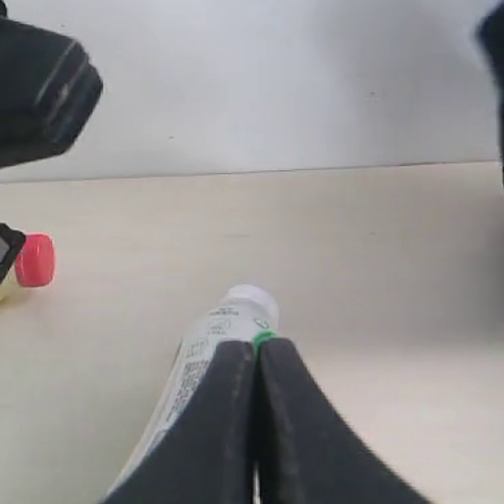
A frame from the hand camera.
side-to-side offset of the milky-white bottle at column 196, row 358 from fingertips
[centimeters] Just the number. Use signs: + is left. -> +2.6
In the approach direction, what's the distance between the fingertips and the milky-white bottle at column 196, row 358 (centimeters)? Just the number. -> 19.7
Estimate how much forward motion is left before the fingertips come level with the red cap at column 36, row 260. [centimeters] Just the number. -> 35.0
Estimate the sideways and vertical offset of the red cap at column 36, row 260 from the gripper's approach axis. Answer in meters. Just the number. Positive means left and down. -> +0.155, +0.139
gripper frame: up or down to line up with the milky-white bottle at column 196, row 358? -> down
